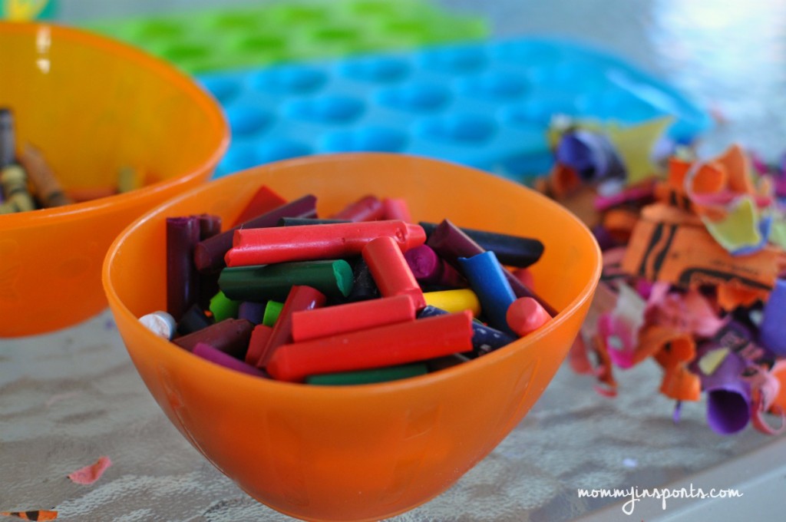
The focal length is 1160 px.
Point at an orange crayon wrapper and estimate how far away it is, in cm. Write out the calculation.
Position in the image: (694, 256)
Edge pixels: (629, 242), (776, 275)
Size in pixels = sqrt((776 - 629)^2 + (275 - 242)^2) = 151 px
True size: about 4.5 cm
Depth = focal length * true size / size in pixels = 1160 * 4.5 / 151 = 34.6 cm
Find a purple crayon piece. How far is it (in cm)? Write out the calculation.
Position in the image: (468, 248)
Edge pixels: (432, 232), (556, 312)
Size in pixels = sqrt((556 - 432)^2 + (312 - 232)^2) = 148 px
True size: about 3.8 cm
Depth = focal length * true size / size in pixels = 1160 * 3.8 / 148 = 29.8 cm
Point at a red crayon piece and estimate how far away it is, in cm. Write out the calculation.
Position in the image: (373, 347)
Edge pixels: (266, 367), (470, 329)
Size in pixels = sqrt((470 - 266)^2 + (367 - 329)^2) = 208 px
True size: about 4.5 cm
Depth = focal length * true size / size in pixels = 1160 * 4.5 / 208 = 25.1 cm
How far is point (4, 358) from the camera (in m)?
0.34
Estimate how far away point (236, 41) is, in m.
0.55
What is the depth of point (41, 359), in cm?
33.6
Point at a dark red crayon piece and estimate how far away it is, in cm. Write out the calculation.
Position in the image: (316, 241)
Edge pixels: (226, 252), (423, 232)
Size in pixels = sqrt((423 - 226)^2 + (252 - 232)^2) = 198 px
True size: about 4.8 cm
Depth = focal length * true size / size in pixels = 1160 * 4.8 / 198 = 28.1 cm
